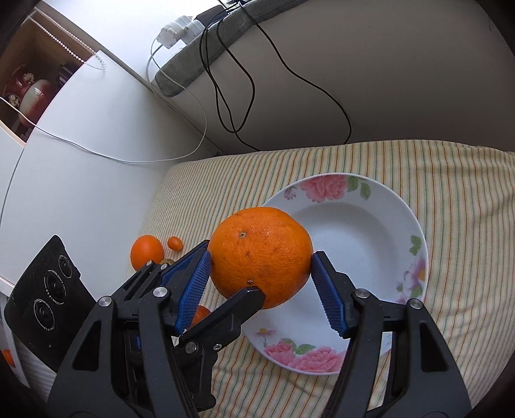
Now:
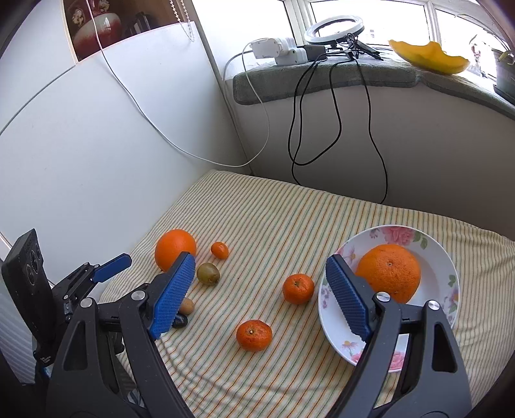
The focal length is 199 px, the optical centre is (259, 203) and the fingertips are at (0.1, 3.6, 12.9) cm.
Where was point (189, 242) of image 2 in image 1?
[154, 244]
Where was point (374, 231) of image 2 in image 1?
[289, 190]
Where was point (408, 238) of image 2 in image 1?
[341, 188]
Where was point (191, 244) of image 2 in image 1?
[156, 245]
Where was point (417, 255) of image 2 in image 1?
[359, 209]
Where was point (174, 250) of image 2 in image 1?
[142, 254]
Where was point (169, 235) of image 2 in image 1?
[137, 243]
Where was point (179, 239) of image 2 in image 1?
[145, 244]
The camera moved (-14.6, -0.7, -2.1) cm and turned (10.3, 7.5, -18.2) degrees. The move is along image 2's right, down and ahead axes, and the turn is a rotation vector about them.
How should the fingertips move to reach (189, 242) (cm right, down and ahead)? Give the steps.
Match in image 1: (154, 244)
Lens distortion: too large to triangulate
Depth by eye ~ 29.2 cm
Right of the camera ~ -10.8 cm
Down from the camera ~ 6.0 cm
From the fingertips = (right, down, depth) - fingertips = (-10.8, 6.0, 29.2) - (0.1, 3.6, 12.9) = (-10.9, 2.4, 16.3) cm
If I closed now, would that point be between the fingertips? no
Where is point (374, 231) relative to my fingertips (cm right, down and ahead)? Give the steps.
Match in image 1: (289, 190)
Lens distortion: too large to triangulate
Depth by eye ~ 22.2 cm
Right of the camera ~ 14.7 cm
Down from the camera ~ 3.6 cm
From the fingertips = (right, down, depth) - fingertips = (14.7, 3.6, 22.2) - (0.1, 3.6, 12.9) = (14.6, 0.0, 9.3) cm
If I closed now, would that point be between the fingertips? no
